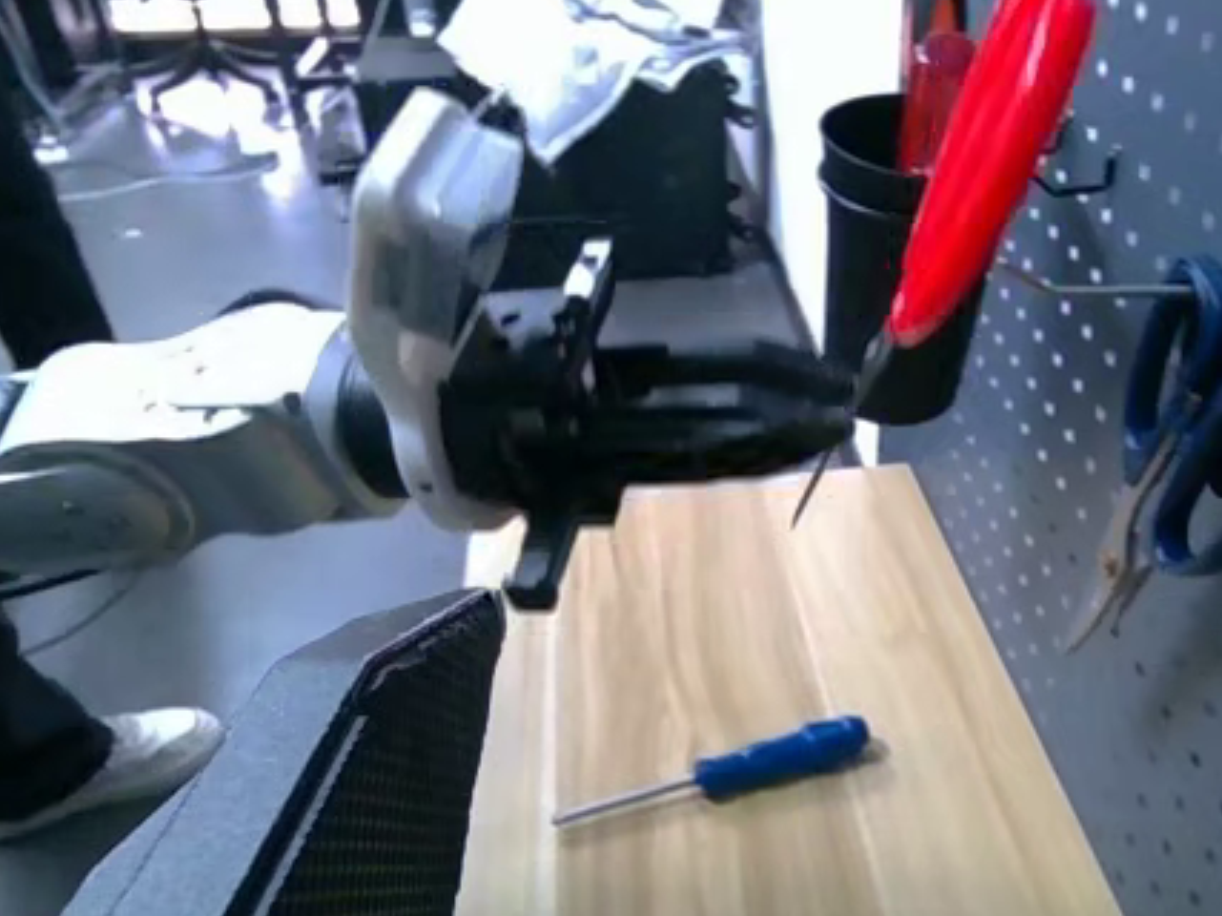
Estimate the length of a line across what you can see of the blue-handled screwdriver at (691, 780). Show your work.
Actual size ~ 14.3 cm
Endpoints: (560, 814), (868, 735)
Size in pixels = sqrt((868 - 560)**2 + (814 - 735)**2) = 318 px
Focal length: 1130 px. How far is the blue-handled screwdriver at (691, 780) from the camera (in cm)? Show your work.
Depth = focal length * actual size / size in pixels = 1130 * 14.3 / 318 = 50.8 cm
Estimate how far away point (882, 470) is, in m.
0.735
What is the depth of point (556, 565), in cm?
31.6
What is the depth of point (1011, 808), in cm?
50.2
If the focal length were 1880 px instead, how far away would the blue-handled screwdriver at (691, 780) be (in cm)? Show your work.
Depth = focal length * actual size / size in pixels = 1880 * 14.3 / 318 = 84.5 cm
